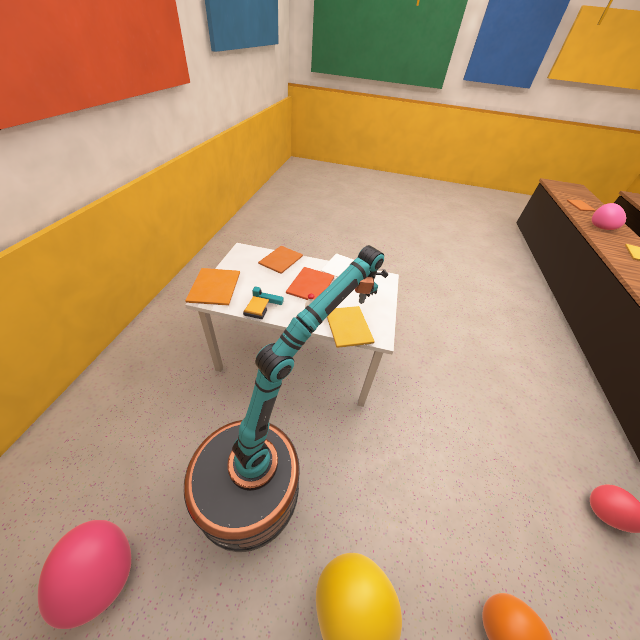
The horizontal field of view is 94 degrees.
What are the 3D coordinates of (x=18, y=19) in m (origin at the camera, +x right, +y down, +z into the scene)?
(-1.564, -1.559, 1.551)

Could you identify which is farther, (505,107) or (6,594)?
(505,107)

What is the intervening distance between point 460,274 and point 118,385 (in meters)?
3.820

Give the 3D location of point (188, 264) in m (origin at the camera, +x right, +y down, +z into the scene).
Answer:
(-1.538, -0.649, 3.498)

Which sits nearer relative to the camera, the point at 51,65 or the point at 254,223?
the point at 51,65

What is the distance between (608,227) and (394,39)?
429.8cm

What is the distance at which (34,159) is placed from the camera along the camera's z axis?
182.7 centimetres

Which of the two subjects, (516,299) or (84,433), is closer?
(84,433)

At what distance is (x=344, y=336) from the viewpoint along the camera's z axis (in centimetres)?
181.5

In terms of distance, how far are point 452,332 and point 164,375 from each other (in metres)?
2.710

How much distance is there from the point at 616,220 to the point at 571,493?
9.449ft

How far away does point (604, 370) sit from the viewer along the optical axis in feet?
8.643

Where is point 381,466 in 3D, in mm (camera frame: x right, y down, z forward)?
(426, 1015, 2073)

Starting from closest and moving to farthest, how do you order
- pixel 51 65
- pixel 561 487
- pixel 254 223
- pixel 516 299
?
pixel 51 65, pixel 561 487, pixel 516 299, pixel 254 223

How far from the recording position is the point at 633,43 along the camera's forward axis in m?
4.288

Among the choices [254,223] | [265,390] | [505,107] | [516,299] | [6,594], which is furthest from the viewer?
[505,107]

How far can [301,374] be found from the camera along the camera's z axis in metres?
2.551

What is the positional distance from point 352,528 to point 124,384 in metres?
1.970

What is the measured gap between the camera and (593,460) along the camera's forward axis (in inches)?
87.50

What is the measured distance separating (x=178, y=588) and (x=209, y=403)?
1065 millimetres

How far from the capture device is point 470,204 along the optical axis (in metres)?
5.375

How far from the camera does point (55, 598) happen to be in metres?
1.290

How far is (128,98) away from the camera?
237.0 cm
